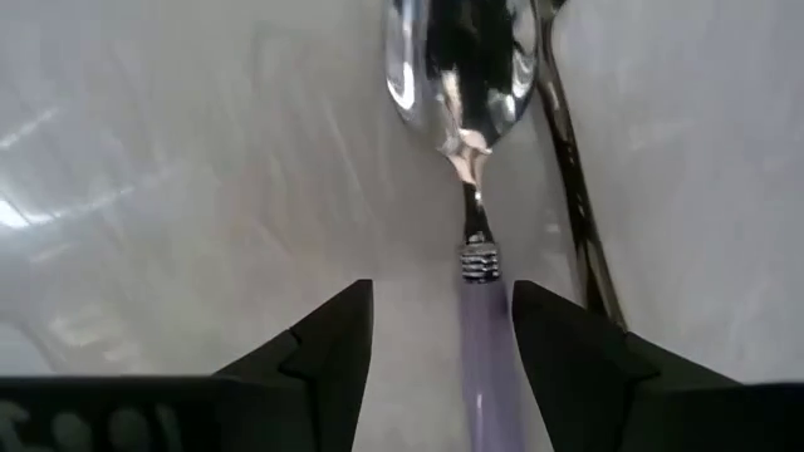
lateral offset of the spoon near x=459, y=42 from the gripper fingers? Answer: Right 0.2 cm.
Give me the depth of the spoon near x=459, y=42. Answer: About 9.6 cm.
